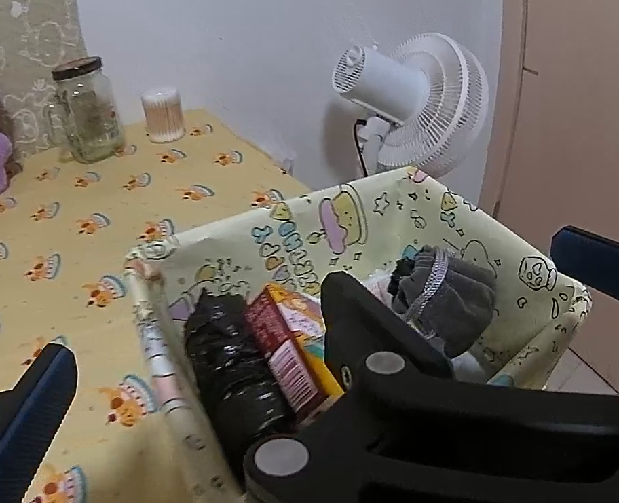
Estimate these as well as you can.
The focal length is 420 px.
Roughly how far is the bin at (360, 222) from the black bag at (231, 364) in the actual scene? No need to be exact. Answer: 13 centimeters
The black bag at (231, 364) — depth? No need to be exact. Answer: 19 centimeters
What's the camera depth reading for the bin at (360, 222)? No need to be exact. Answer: 27 centimeters
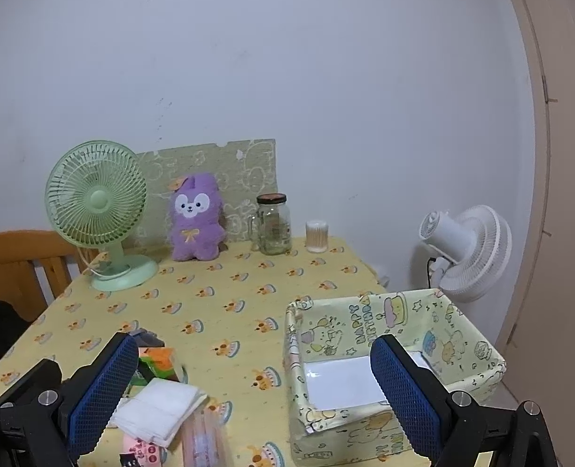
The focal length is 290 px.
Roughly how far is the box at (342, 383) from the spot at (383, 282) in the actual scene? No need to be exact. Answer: 66 centimeters
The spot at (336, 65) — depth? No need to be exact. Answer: 70 centimeters
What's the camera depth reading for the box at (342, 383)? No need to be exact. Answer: 30 centimeters
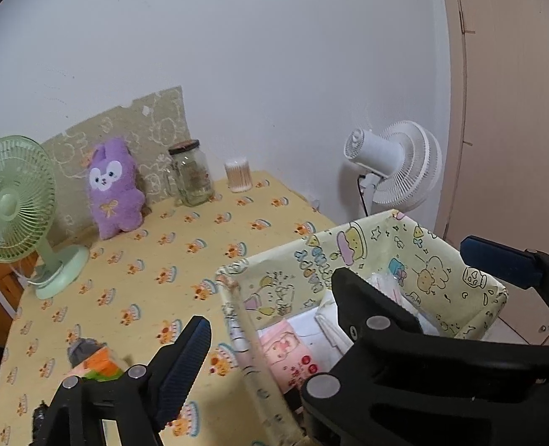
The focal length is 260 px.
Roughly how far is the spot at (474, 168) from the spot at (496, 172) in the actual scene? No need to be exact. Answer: 12 centimeters
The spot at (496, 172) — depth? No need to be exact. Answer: 74 centimeters
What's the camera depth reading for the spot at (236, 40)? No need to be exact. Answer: 54 centimeters
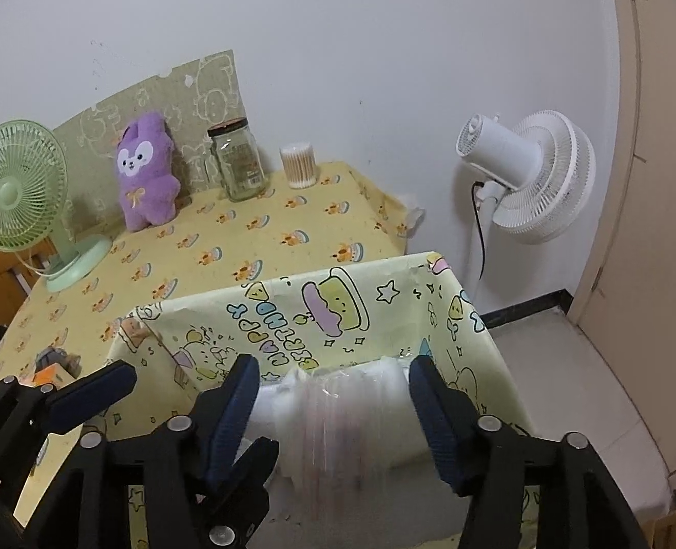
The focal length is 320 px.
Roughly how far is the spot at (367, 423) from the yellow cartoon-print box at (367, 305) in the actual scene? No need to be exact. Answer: 7 centimeters
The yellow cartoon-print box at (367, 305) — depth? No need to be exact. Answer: 18 centimeters
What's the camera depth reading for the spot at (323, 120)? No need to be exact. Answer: 58 centimeters
